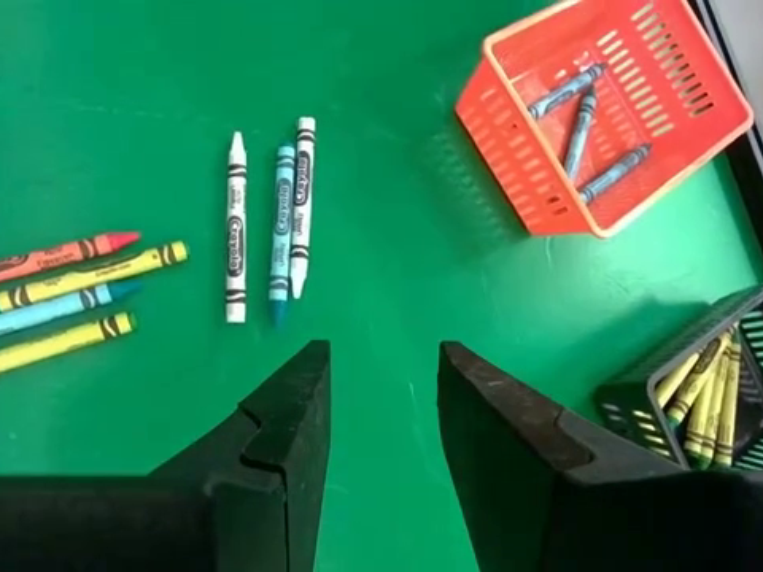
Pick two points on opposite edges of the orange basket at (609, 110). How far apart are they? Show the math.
Physical span ~ 15.1 cm
Edge pixels: (491, 171), (708, 38)
Span in the image = sqrt((708 - 491)**2 + (171 - 38)**2) = 255 px
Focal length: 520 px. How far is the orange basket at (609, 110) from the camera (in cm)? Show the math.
Distance from the camera = focal length * physical span / span in the image = 520 * 15.1 / 255 = 30.8 cm
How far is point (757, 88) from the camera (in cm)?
41.7
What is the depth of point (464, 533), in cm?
25.9
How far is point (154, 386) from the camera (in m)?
0.225
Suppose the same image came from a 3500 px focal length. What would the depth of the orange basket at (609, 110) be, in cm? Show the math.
Distance from the camera = focal length * physical span / span in the image = 3500 * 15.1 / 255 = 207.3 cm
